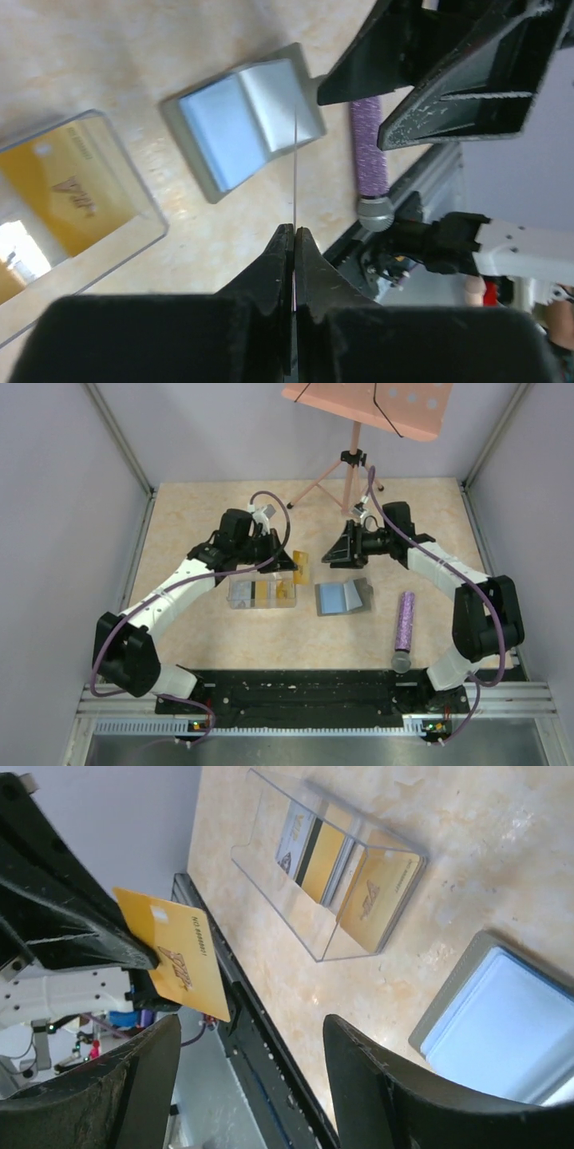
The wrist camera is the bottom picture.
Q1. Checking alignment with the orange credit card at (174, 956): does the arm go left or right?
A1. left

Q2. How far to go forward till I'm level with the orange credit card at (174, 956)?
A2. 0.051 m

